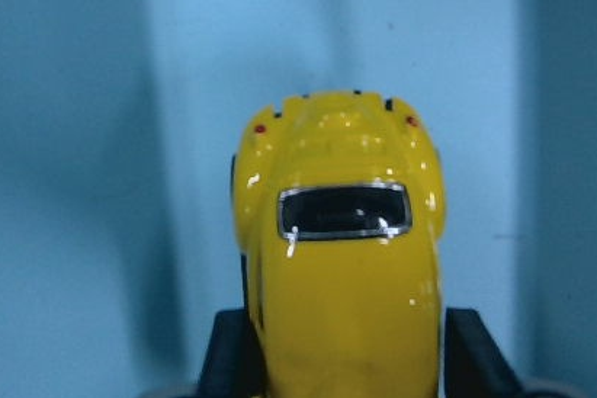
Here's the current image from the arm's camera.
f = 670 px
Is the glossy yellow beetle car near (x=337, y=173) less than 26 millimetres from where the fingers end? No
